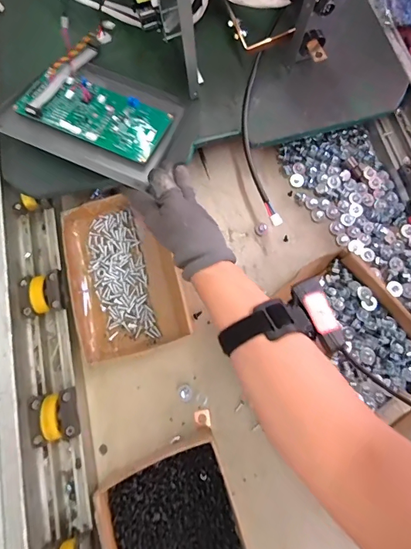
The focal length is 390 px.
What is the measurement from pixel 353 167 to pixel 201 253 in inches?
12.73

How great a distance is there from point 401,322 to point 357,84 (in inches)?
13.19

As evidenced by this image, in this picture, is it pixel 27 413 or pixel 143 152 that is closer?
pixel 143 152

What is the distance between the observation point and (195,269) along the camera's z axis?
1.362 ft

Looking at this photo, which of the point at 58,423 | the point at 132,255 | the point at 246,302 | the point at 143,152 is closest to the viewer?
the point at 246,302

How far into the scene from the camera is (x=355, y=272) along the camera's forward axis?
0.554 m

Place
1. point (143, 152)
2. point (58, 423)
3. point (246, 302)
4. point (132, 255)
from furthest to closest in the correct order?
1. point (132, 255)
2. point (58, 423)
3. point (143, 152)
4. point (246, 302)

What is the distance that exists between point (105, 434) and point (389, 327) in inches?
15.78

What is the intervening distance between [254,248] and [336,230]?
0.415 feet

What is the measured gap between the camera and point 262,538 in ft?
1.833

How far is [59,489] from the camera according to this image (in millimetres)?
551

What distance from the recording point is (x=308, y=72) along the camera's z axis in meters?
0.511

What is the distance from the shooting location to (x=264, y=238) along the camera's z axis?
0.589 meters

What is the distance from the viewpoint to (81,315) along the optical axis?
1.861ft

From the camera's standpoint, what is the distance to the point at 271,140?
51.2cm

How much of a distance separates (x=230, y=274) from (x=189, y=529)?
325 millimetres

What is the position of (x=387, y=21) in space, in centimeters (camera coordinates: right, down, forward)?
(29.0, -39.8, 52.1)

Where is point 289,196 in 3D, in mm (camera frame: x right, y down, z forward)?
(133, -126, 587)

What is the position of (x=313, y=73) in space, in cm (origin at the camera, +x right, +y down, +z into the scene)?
(16.2, -29.8, 51.2)

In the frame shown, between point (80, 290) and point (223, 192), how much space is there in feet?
0.832

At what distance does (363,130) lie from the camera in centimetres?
58.0

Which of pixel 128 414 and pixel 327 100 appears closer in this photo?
pixel 327 100

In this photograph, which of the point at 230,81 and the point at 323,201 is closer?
the point at 230,81
